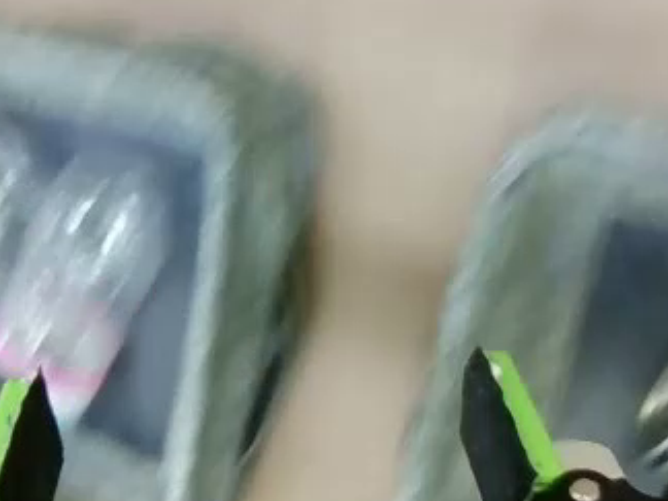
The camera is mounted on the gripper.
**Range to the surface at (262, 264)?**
Close to 26.9 centimetres.

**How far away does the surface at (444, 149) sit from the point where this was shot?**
I'd estimate 27.7 centimetres.

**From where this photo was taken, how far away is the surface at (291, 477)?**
The depth is 32.8 centimetres.

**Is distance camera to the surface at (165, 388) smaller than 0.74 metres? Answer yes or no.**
Yes.

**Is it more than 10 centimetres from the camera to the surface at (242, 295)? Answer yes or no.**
Yes.

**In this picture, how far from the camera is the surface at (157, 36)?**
About 30.4 centimetres.

